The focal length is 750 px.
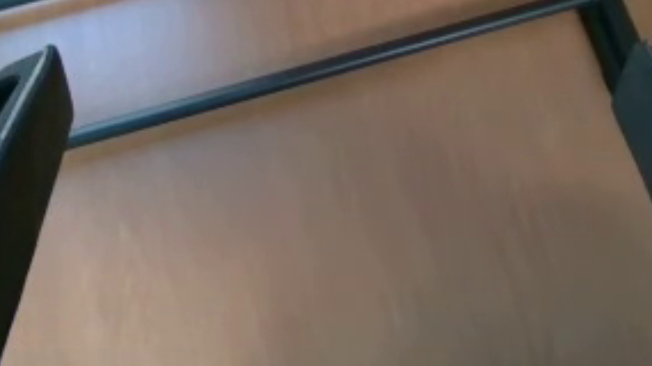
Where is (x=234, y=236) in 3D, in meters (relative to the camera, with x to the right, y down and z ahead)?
(-0.094, 0.053, 0.772)

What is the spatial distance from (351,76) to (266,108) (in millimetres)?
98

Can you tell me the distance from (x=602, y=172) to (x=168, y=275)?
0.466 metres

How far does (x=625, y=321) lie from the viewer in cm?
79.1

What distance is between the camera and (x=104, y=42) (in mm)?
788

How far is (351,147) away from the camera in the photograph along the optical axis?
79.5 centimetres

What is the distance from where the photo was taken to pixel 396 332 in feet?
2.531

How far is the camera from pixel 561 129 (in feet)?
2.675

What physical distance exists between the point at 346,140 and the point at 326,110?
1.52 inches

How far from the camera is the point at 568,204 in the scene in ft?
2.637

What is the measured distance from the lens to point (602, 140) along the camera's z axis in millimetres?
816

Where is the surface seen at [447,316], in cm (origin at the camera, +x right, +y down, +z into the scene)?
(12.0, 13.2, 77.8)

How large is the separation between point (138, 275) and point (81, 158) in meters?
0.133

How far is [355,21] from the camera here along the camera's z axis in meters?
0.814

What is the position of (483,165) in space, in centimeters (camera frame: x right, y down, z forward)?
(16.5, -2.0, 80.3)

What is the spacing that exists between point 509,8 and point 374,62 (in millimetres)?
168

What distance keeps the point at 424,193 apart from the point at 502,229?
8.8 centimetres

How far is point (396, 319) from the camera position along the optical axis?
2.539ft
